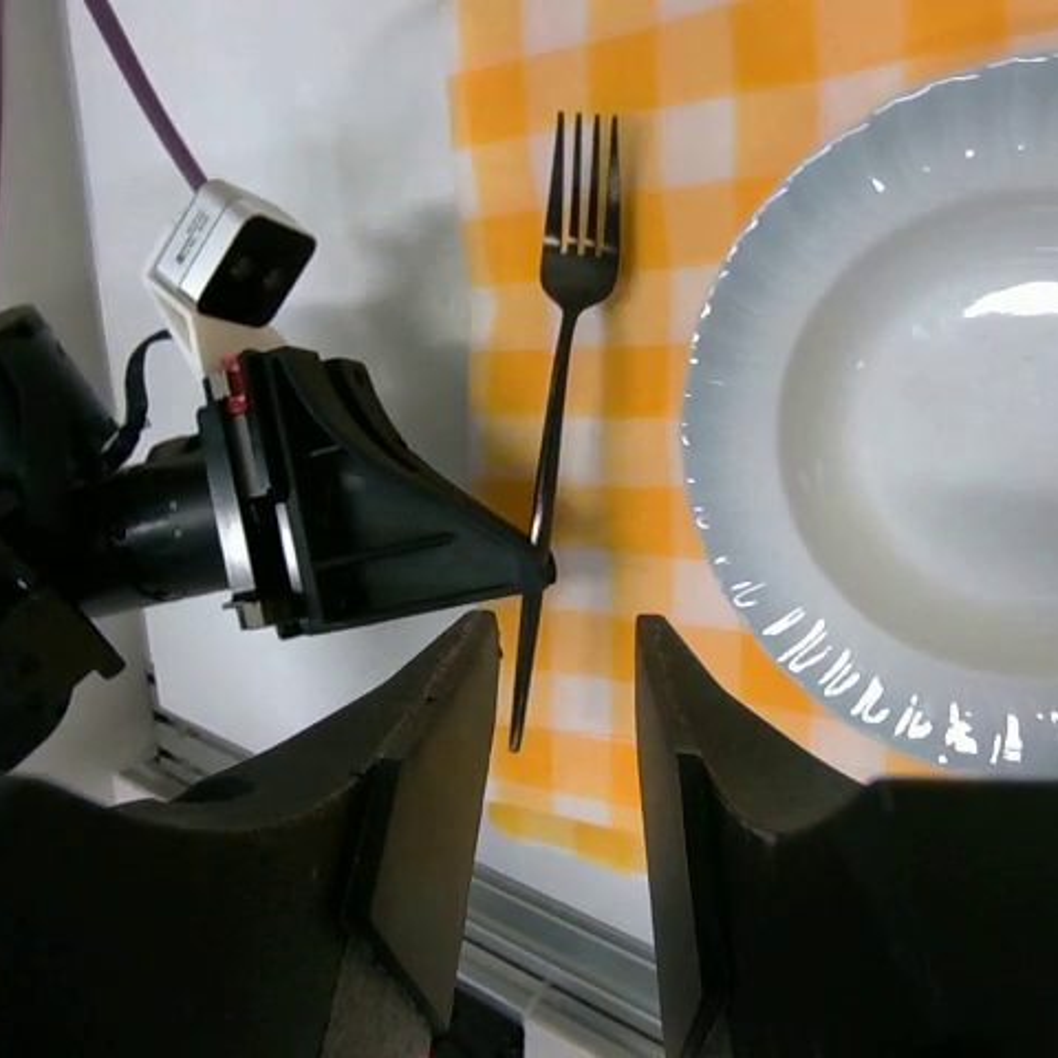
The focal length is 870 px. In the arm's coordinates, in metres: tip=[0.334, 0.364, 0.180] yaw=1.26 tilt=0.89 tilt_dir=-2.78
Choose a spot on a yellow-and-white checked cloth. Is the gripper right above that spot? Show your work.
Yellow-and-white checked cloth: pixel (726, 89)
Going straight down, the gripper lands at: (871, 505)
Error right in the picture ~ -0.055 m
Error up in the picture ~ 0.124 m
Picture right, in the arm's axes = (cos(yaw), sin(yaw)) = (cos(1.26), sin(1.26)) = (0.306, 0.952)
Picture up, in the arm's axes = (-sin(yaw), cos(yaw)) = (-0.952, 0.306)
Move = error right * picture right + error up * picture up = -0.055 * (0.306, 0.952) + 0.124 * (-0.952, 0.306) = (-0.135, -0.014) m
New position = tip + move = (0.334, 0.364) + (-0.135, -0.014) = (0.199, 0.350) m
Length of the move = sqrt((-0.135)**2 + (-0.014)**2) = 0.136 m
Lined up (within 0.02 m)? 0.136 >= 0.02, so no
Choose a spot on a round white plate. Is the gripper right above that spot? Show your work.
Round white plate: pixel (981, 430)
Going straight down, the gripper lands at: (871, 505)
Error right in the picture ~ 0.028 m
Error up in the picture ~ 0.025 m
Picture right, in the arm's axes = (cos(yaw), sin(yaw)) = (cos(1.26), sin(1.26)) = (0.306, 0.952)
Picture up, in the arm's axes = (-sin(yaw), cos(yaw)) = (-0.952, 0.306)
Move = error right * picture right + error up * picture up = 0.028 * (0.306, 0.952) + 0.025 * (-0.952, 0.306) = (-0.015, 0.034) m
New position = tip + move = (0.334, 0.364) + (-0.015, 0.034) = (0.319, 0.398) m
Length of the move = sqrt((-0.015)**2 + 0.034**2) = 0.037 m
Lined up (within 0.02 m)? 0.037 >= 0.02, so no
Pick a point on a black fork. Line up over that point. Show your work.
Black fork: pixel (580, 247)
Going straight down, the gripper lands at: (871, 505)
Error right in the picture ~ -0.101 m
Error up in the picture ~ 0.079 m
Picture right, in the arm's axes = (cos(yaw), sin(yaw)) = (cos(1.26), sin(1.26)) = (0.306, 0.952)
Picture up, in the arm's axes = (-sin(yaw), cos(yaw)) = (-0.952, 0.306)
Move = error right * picture right + error up * picture up = -0.101 * (0.306, 0.952) + 0.079 * (-0.952, 0.306) = (-0.106, -0.072) m
New position = tip + move = (0.334, 0.364) + (-0.106, -0.072) = (0.228, 0.292) m
Length of the move = sqrt((-0.106)**2 + (-0.072)**2) = 0.128 m
Lined up before the move (within 0.02 m)? 0.128 >= 0.02, so no
